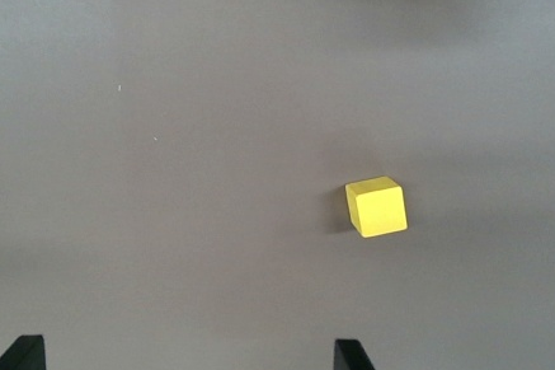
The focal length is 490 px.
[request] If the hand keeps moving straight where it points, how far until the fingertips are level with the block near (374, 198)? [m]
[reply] 0.353 m
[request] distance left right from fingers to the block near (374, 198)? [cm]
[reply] right 16.9 cm
